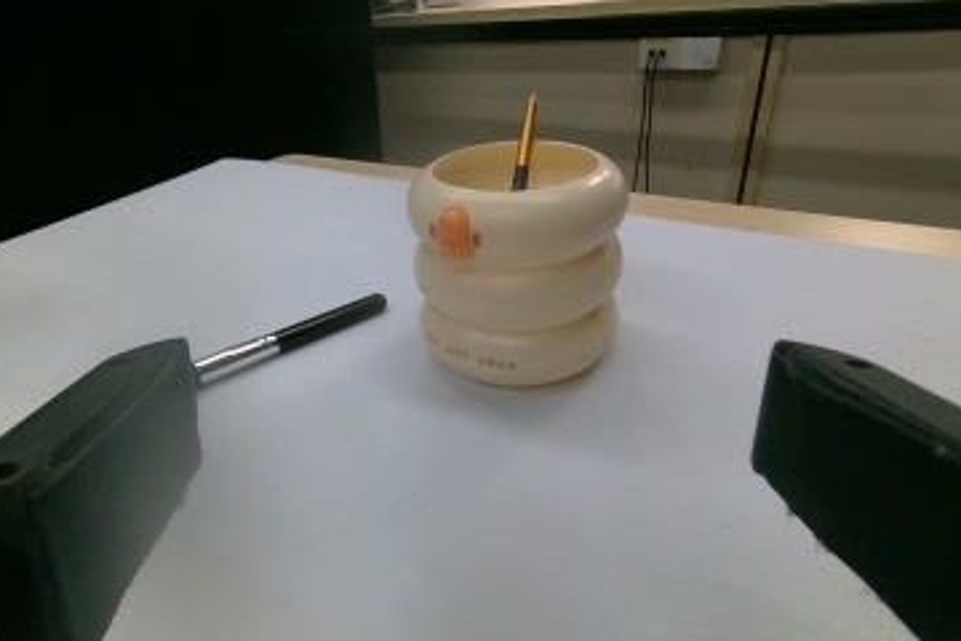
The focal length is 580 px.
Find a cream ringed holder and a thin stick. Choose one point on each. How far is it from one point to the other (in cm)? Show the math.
Cream ringed holder: at (519, 263), depth ≈ 24.5 cm
Thin stick: at (524, 140), depth ≈ 30.0 cm
Gap across the image ≈ 7.0 cm
Depth gap = 30.0 − 24.5 = 5.5 cm
Straight-line distance = √(gap across the image² + depth gap²) = √(7.0² + 5.5²) = 8.9 cm
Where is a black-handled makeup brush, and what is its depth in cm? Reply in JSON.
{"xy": [289, 335], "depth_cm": 33.3}
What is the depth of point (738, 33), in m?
0.959
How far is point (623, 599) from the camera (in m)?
0.188
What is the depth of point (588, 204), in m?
0.241
